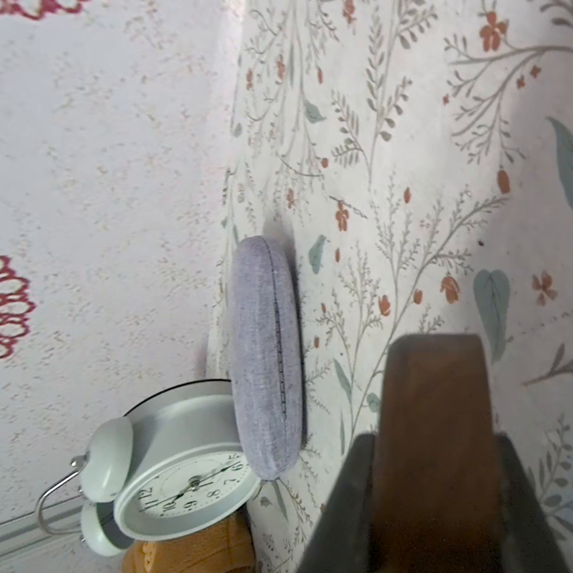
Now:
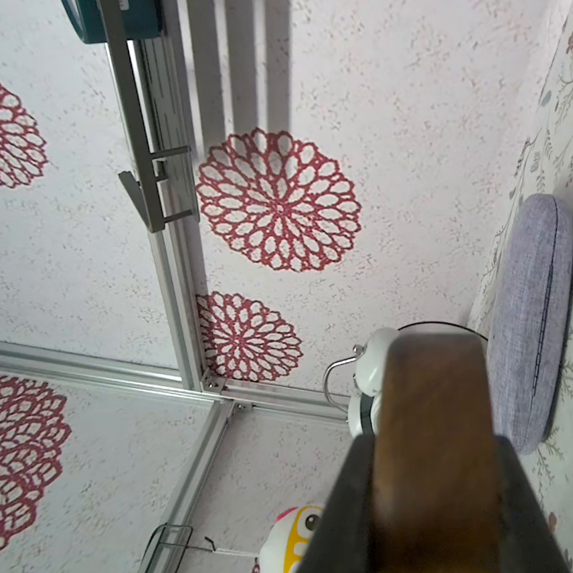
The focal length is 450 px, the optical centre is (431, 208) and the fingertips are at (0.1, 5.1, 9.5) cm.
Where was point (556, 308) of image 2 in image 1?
[288, 337]
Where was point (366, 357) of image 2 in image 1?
[92, 465]
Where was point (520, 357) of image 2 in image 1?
[265, 393]
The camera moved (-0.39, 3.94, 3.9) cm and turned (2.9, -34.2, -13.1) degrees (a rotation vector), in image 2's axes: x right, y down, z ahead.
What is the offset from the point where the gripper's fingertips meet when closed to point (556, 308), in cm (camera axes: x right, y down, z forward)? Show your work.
Same point in image 1: (288, 337)
Lens distortion: small, but non-square pixels can throw off triangulation
Estimated depth ~ 27.7 cm
Right of the camera ~ 7.7 cm
Down from the camera ~ 5.8 cm
Offset = (right, down, depth) - fingertips = (7.7, 5.8, 27.7) - (0.1, 5.1, 9.5) = (7.6, 0.7, 18.2) cm
Between the fingers? no
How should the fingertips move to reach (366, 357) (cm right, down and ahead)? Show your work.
Same point in image 1: (92, 465)
Lens distortion: small, but non-square pixels can throw off triangulation
Estimated depth ~ 34.0 cm
Right of the camera ~ -5.0 cm
Down from the camera ~ 10.6 cm
Offset = (right, down, depth) - fingertips = (-5.0, 10.6, 34.0) - (0.1, 5.1, 9.5) = (-5.1, 5.5, 24.5) cm
Between the fingers? no
